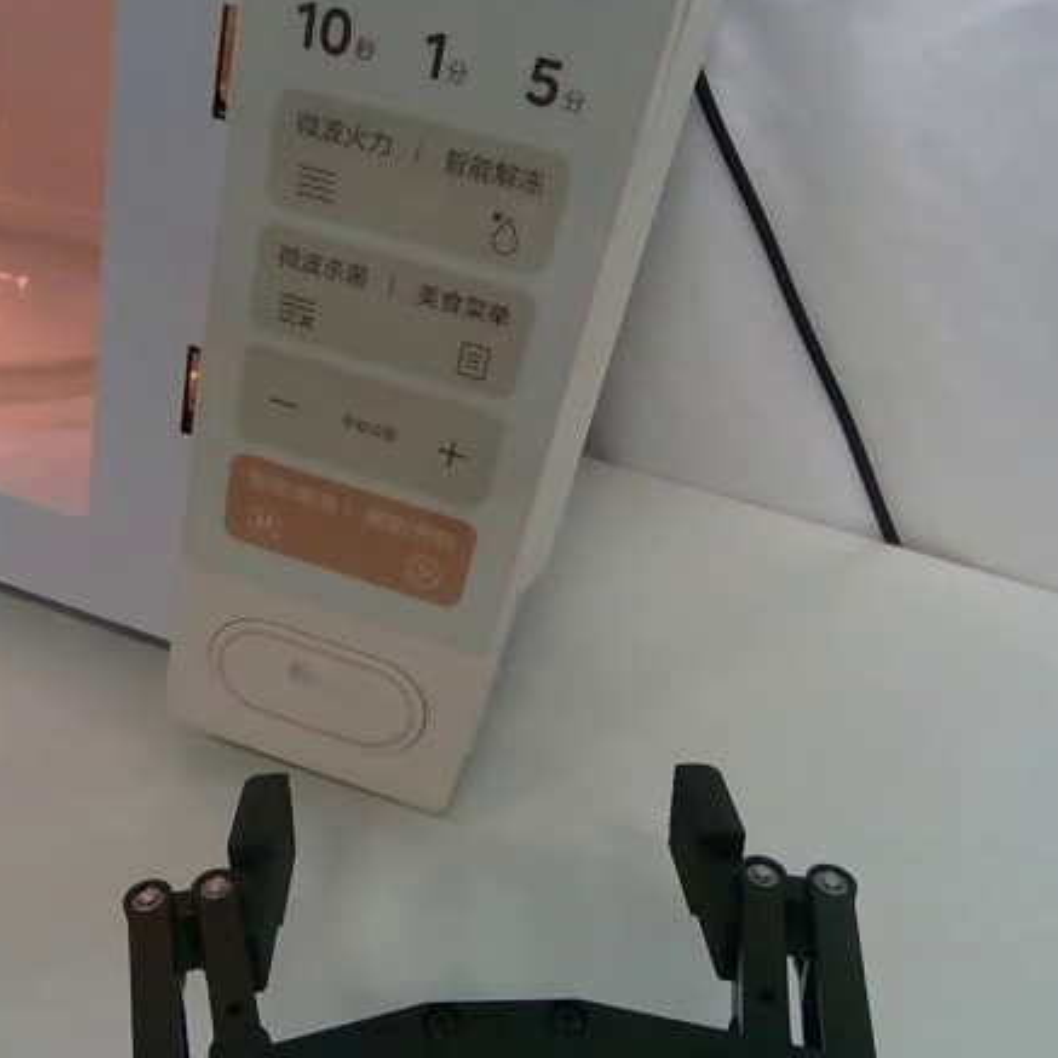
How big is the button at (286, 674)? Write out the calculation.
Physical size ≈ 5.7 cm
Endpoints: (211, 648), (421, 722)
Size in the image = √((421 - 211)² + (722 - 648)²) = 223 px
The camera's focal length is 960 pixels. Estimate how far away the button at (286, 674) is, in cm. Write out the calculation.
Distance = focal length · physical size / size in the image = 960 · 5.7 / 223 = 24.5 cm
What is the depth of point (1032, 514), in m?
0.465
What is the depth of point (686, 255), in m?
0.471
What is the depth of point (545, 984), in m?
0.224
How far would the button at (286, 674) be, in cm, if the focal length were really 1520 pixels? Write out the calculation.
Distance = focal length · physical size / size in the image = 1520 · 5.7 / 223 = 38.9 cm
